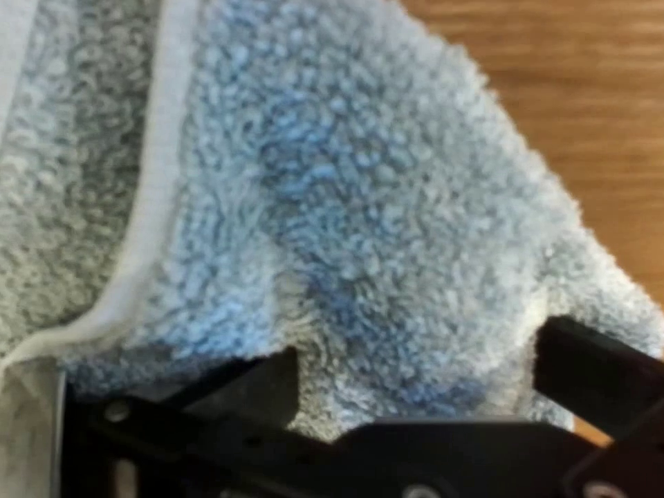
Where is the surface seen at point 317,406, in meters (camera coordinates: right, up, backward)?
(-0.004, -0.042, -0.134)

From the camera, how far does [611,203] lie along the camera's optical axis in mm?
130

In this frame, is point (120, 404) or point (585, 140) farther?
point (585, 140)

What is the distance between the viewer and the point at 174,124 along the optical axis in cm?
8.9

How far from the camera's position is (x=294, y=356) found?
0.126 metres

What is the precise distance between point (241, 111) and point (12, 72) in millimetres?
38

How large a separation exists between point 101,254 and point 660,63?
126mm

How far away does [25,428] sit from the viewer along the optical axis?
8.5 cm

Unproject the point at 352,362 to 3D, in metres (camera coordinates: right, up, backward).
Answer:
(0.005, -0.029, -0.128)

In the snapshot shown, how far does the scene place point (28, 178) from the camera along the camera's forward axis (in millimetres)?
88

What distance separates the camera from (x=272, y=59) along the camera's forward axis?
0.090 metres

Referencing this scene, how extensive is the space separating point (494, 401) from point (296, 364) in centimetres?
5.2

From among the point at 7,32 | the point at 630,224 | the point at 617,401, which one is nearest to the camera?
the point at 7,32

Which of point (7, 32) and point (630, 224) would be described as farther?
point (630, 224)

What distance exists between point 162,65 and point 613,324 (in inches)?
4.67

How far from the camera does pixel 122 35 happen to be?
8.5 cm

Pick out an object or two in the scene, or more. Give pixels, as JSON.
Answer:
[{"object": "grey towel", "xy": [364, 194]}]

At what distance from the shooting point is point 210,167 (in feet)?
0.309
